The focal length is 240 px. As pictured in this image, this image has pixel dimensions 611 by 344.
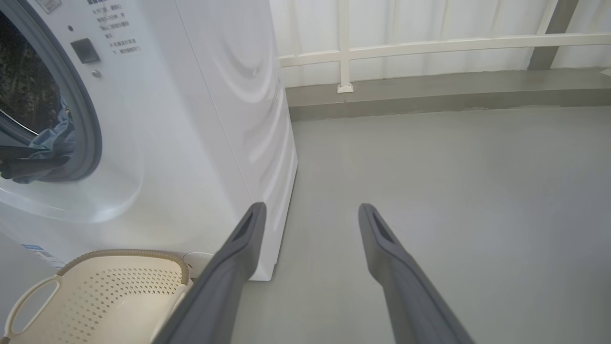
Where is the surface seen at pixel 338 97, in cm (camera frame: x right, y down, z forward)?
(15.3, -43.1, 107.9)

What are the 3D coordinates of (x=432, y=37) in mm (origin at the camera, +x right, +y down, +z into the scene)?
(544, -655, 980)

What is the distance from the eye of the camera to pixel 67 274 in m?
0.443

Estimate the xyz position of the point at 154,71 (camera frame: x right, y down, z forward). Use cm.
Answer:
(-14.6, -11.5, 22.3)

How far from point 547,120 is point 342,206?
2.939 feet

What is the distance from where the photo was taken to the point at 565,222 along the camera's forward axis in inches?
20.71

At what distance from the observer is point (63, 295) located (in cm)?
43.8

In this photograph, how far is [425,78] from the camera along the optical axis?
3.719ft

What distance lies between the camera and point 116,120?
0.938 ft

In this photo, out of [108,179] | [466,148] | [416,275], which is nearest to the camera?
[416,275]

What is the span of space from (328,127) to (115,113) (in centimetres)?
86.4

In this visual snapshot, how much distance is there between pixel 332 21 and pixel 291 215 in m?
0.859

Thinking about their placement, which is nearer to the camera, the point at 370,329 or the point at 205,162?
the point at 205,162

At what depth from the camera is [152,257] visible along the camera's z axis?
17.63 inches

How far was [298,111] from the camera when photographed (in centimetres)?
109.1

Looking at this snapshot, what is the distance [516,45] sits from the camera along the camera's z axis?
93.6 centimetres

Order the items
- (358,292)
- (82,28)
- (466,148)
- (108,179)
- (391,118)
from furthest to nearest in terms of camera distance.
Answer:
1. (391,118)
2. (466,148)
3. (358,292)
4. (108,179)
5. (82,28)

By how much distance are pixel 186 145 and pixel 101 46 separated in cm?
12.0

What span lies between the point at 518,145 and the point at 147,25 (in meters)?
1.026

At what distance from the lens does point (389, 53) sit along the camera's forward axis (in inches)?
39.97

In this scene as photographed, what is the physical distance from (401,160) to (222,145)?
2.128 ft

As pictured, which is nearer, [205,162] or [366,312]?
[205,162]

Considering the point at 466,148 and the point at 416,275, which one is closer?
the point at 416,275
